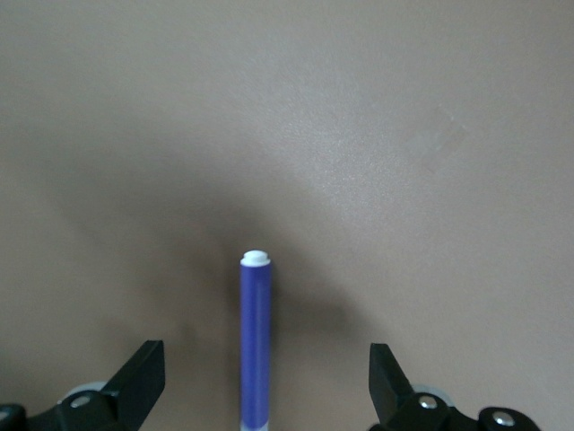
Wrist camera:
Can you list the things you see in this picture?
Blue marker, two black gripper fingers, plain surface
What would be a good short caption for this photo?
Marker between a robot's gripper fingers
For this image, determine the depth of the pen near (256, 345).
Depth: 0.173 m.
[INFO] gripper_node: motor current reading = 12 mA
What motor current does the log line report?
The log line reports a motor current of 12 mA.
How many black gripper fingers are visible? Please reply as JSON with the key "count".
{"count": 2}
